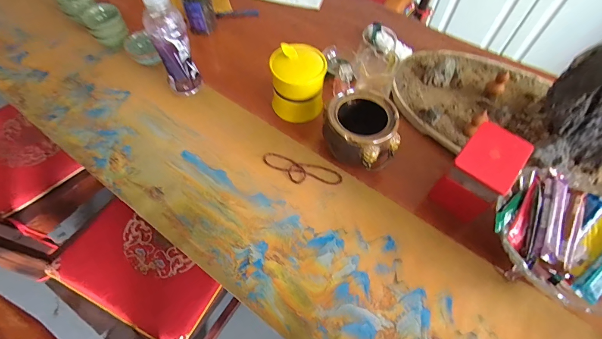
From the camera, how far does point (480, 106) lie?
2.215 ft

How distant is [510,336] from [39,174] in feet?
3.920

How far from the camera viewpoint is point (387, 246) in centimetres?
54.5

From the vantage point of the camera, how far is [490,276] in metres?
0.517

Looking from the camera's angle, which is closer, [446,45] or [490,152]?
[490,152]

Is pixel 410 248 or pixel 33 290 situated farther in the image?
pixel 33 290

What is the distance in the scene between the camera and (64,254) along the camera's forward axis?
2.643 ft

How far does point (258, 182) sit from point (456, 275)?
37.2 centimetres

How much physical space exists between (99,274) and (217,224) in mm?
446

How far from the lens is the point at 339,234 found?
0.551 m

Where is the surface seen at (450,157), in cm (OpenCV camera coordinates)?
(29.4, -2.3, 62.5)

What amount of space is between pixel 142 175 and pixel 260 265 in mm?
286

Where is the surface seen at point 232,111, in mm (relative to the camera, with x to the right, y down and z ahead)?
(-147, -125, 683)

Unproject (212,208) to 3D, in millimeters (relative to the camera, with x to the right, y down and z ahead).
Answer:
(-158, 70, 570)

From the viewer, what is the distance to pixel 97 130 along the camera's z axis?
25.57 inches

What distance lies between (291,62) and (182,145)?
269 mm

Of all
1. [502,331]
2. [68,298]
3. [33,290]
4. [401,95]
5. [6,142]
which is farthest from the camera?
[33,290]

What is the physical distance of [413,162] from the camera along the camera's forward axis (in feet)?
2.102

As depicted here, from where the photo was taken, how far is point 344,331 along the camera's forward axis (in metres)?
0.474

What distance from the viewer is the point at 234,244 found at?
0.537 metres

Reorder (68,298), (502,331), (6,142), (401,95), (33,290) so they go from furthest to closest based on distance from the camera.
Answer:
(33,290), (6,142), (68,298), (401,95), (502,331)

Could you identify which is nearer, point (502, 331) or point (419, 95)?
point (502, 331)

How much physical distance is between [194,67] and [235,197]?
0.293 metres
